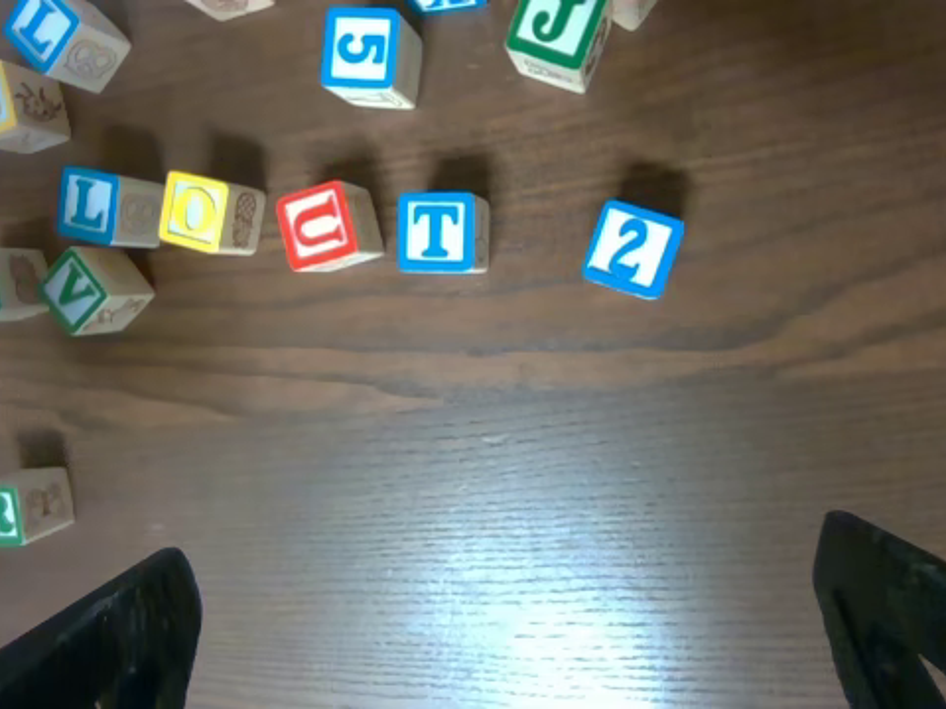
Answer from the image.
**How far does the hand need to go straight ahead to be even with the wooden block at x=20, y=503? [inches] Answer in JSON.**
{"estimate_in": 6.9}

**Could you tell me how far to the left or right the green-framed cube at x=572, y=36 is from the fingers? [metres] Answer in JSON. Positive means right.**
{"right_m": 0.030}

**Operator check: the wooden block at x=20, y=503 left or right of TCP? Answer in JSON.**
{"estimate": "left"}

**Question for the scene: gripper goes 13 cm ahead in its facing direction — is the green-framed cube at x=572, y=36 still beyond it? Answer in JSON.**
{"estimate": true}

